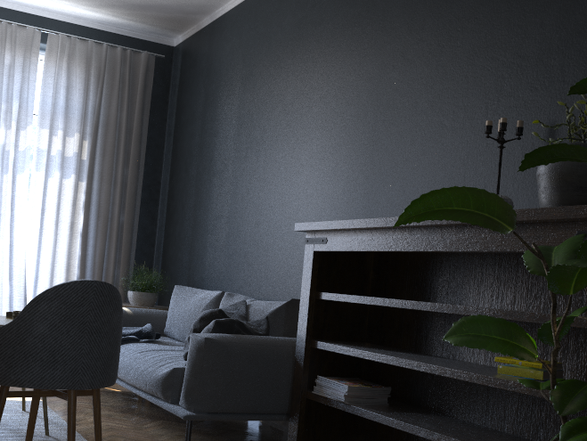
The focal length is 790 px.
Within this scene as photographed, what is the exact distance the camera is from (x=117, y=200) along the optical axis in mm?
6725

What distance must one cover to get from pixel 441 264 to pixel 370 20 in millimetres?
1554

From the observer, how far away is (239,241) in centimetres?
554

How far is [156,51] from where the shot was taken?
718 centimetres

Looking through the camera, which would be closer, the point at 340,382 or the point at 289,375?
the point at 340,382

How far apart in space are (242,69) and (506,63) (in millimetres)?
2780

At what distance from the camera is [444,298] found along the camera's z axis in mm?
3482

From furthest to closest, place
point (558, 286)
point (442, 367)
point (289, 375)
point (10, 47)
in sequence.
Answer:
point (10, 47)
point (289, 375)
point (442, 367)
point (558, 286)

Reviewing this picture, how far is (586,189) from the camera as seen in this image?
2.55m

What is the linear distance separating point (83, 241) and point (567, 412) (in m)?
5.45

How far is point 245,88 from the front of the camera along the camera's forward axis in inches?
227

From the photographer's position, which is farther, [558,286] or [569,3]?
[569,3]

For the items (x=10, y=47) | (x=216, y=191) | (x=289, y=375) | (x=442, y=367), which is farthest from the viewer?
(x=10, y=47)

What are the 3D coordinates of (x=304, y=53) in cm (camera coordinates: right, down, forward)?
(6, -104, 502)

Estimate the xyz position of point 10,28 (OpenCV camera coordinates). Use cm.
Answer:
(-229, -156, 640)

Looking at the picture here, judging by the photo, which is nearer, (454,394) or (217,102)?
(454,394)

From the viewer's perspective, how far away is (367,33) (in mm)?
4394

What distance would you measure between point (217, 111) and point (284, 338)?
270 cm

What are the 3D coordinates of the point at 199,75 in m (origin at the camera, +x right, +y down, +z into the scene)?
(-0.78, -1.20, 6.60)

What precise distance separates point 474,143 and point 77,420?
261cm

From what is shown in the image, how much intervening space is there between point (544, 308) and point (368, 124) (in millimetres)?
1638

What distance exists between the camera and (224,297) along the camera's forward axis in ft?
15.9

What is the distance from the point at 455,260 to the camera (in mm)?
3448
